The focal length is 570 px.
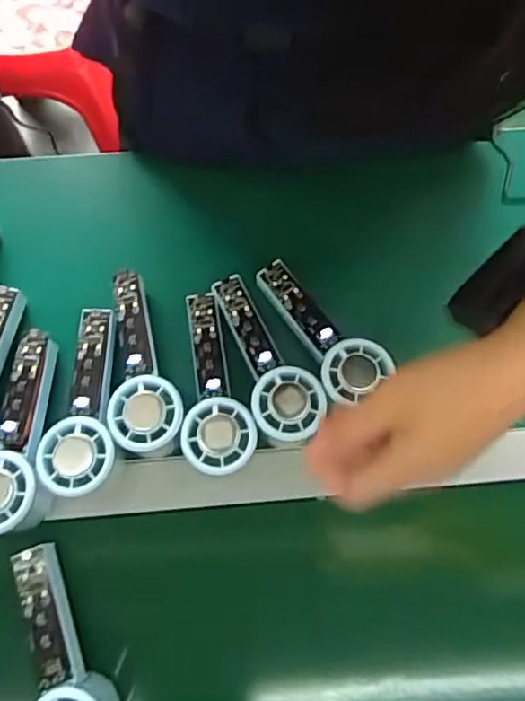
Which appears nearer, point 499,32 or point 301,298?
point 499,32

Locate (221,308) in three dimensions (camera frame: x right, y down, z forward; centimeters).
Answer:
(-3.5, -3.7, 47.6)

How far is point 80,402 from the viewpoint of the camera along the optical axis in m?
0.441

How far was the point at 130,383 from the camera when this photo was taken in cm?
44.2

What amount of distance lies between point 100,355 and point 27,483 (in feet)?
0.353

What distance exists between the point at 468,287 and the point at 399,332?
0.166 m

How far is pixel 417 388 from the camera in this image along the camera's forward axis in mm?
286

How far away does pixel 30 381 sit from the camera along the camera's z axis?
454mm

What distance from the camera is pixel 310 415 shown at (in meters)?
0.442

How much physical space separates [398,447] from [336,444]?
3.6cm

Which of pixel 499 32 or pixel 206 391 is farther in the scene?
pixel 206 391

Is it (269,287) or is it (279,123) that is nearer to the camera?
(279,123)

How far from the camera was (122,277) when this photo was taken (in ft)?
1.563

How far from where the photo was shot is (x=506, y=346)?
0.893 feet

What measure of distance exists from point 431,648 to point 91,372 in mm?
1086

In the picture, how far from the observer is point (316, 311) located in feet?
1.554

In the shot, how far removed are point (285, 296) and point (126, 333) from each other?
0.449 ft

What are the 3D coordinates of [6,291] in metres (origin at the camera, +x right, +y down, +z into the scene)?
(-0.217, -0.051, 0.472)

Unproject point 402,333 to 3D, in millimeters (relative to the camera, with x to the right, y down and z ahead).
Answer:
(123, -17, 504)

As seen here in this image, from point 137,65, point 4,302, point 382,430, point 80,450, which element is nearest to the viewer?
point 382,430

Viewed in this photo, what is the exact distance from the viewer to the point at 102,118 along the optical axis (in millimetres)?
972

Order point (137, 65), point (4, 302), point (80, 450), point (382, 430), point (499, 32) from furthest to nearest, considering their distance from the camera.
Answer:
point (4, 302), point (80, 450), point (137, 65), point (382, 430), point (499, 32)
